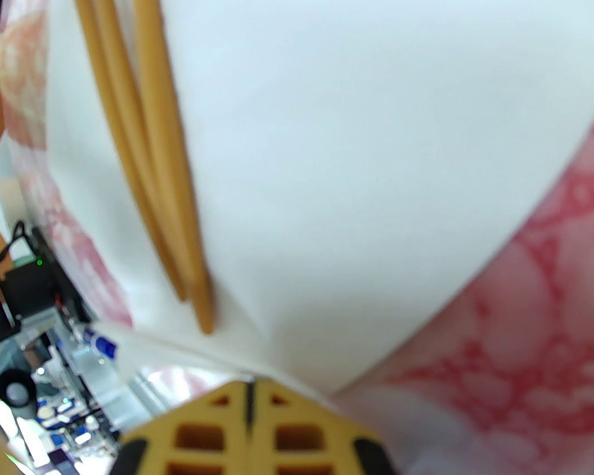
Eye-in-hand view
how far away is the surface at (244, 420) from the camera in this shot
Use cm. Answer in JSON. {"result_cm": 7.0}
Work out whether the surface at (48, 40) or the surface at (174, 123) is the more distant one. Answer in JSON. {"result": "surface at (48, 40)"}
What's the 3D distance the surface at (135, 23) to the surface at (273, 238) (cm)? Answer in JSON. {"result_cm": 6.4}
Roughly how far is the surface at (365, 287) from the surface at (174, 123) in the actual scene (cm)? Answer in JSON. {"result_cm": 5.8}
